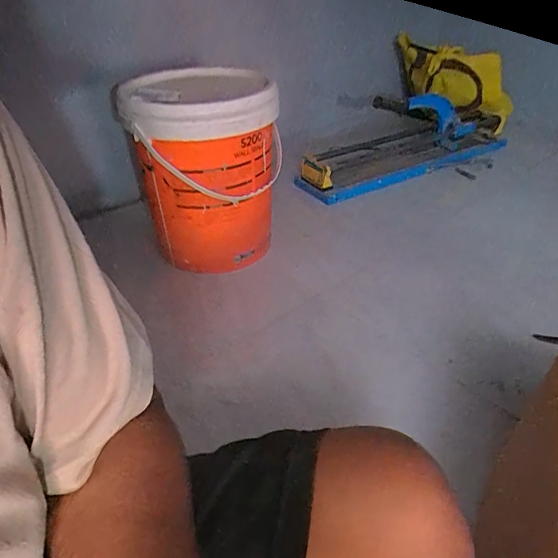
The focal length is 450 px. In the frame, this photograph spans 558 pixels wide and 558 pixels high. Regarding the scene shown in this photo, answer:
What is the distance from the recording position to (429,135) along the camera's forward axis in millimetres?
1440

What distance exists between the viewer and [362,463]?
1.115 feet

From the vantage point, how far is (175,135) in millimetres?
789

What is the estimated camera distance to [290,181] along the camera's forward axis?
1316 mm

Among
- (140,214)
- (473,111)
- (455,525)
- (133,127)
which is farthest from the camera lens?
(473,111)

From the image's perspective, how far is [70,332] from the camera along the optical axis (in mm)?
241

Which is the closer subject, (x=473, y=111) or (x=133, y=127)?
(x=133, y=127)

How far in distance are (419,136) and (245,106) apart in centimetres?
81.9

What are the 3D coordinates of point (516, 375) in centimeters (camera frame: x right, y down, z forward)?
(38.7, 15.8, 73.0)

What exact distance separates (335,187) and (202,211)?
0.488 meters

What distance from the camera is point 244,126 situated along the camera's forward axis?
0.780 m

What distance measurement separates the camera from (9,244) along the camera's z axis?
18.9cm

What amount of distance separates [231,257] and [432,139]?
84.9 centimetres

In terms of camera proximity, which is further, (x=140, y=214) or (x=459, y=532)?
(x=140, y=214)

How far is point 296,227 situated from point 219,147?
0.381 m

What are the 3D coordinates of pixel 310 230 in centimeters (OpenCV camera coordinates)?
(7.9, -12.1, 112.9)

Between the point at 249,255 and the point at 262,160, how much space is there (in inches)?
8.66

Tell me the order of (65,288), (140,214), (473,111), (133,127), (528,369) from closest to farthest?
(65,288)
(528,369)
(133,127)
(140,214)
(473,111)

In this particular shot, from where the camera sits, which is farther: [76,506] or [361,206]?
[361,206]

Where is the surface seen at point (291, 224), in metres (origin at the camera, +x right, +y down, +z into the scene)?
(0.031, -0.139, 1.139)

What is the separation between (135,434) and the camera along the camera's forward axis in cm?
28.0

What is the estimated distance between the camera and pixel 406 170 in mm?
1279

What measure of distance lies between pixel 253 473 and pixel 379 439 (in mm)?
105
